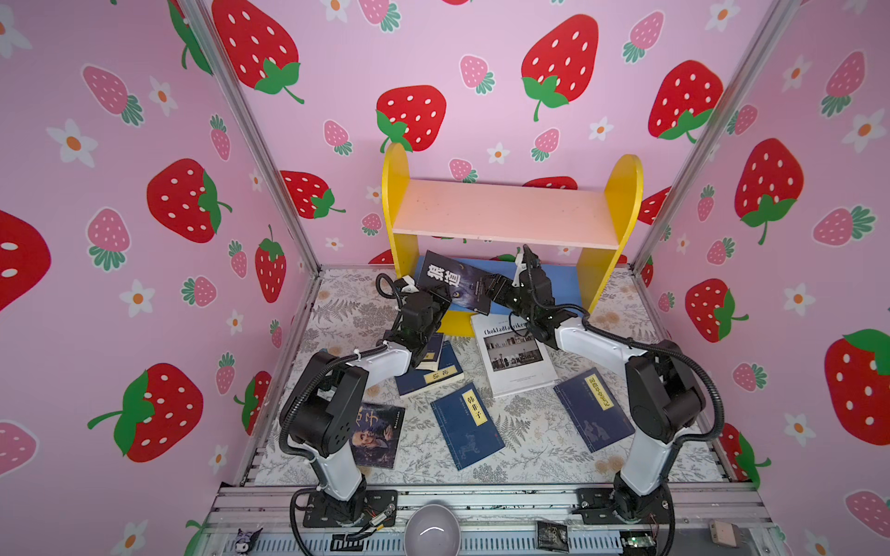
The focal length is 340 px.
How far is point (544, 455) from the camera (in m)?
0.830
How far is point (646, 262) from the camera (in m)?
1.240
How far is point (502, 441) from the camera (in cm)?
83.6
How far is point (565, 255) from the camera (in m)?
1.247
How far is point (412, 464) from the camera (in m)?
0.817
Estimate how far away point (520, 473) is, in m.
0.806
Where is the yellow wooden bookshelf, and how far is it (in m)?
(414, 209), 0.793 m
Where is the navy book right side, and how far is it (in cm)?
(587, 399), 90.6 cm
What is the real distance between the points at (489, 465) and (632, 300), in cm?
73.6
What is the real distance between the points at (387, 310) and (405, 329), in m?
0.402
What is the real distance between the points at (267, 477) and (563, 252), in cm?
111.6
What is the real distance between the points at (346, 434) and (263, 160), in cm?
80.3
